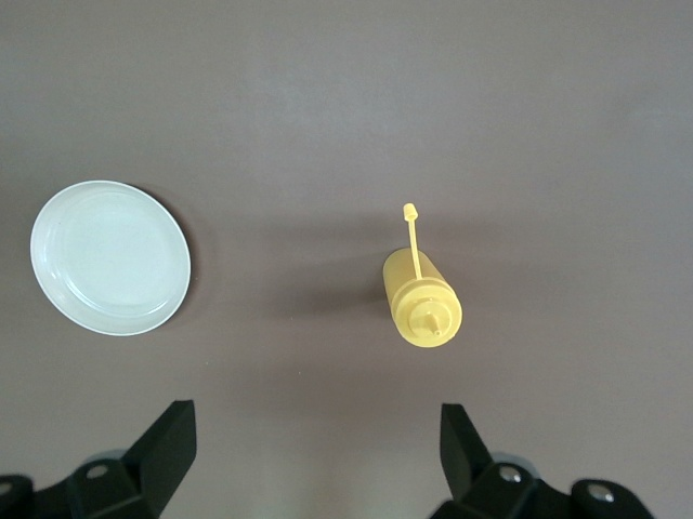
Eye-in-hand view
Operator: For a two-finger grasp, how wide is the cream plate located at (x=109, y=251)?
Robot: 20 centimetres
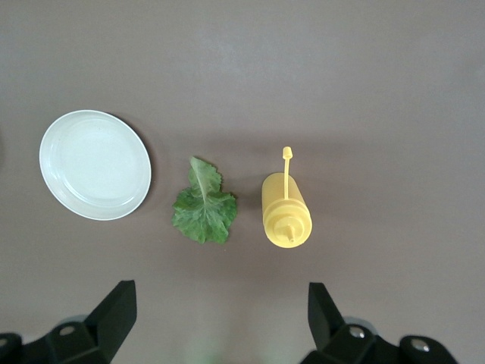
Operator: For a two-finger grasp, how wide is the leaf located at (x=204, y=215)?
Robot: 11 centimetres
